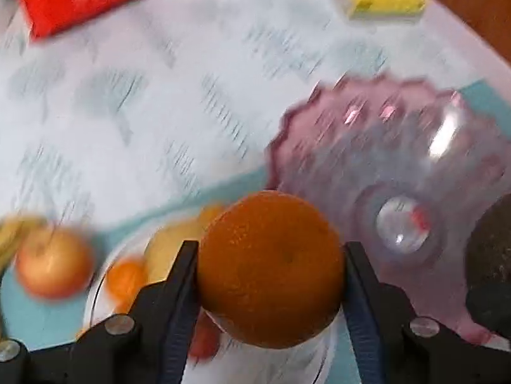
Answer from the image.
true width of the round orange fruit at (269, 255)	4.0 cm
